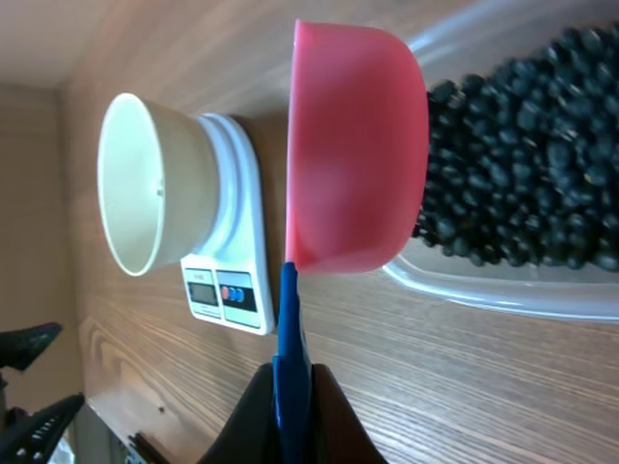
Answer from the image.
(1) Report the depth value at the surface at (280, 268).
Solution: around 15.2 inches
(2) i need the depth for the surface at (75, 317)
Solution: around 40.4 inches
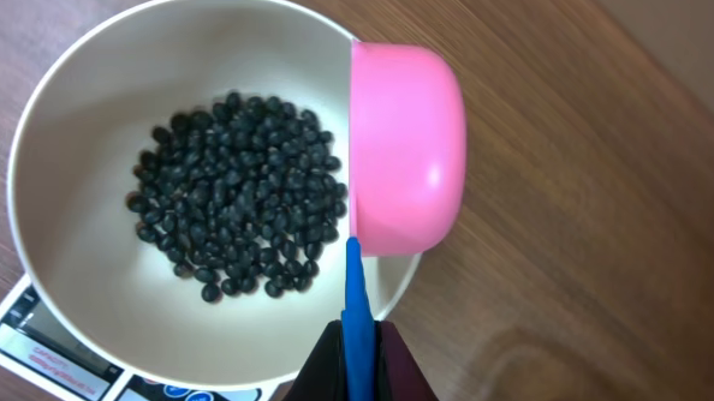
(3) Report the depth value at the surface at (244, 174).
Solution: around 8.5 inches
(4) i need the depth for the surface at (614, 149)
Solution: around 13.2 inches
